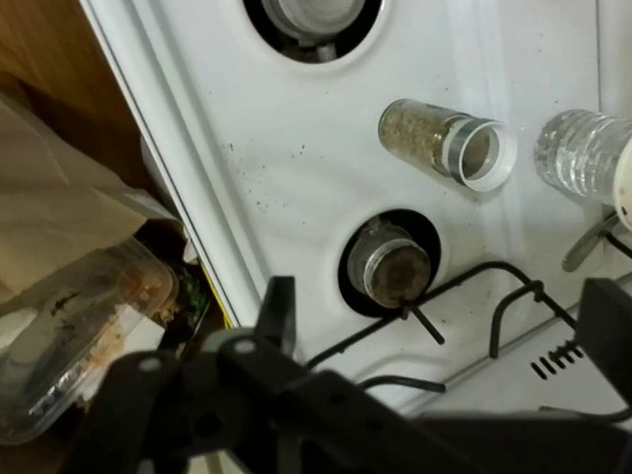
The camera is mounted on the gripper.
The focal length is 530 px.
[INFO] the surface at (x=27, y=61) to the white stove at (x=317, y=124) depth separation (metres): 0.504
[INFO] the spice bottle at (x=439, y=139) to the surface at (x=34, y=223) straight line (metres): 0.334
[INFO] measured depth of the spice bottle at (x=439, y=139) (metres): 0.338
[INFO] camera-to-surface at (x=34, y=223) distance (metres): 0.446
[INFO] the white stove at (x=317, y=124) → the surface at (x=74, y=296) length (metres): 0.337
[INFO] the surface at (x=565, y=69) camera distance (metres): 0.431
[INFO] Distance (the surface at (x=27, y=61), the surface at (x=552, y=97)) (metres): 0.826
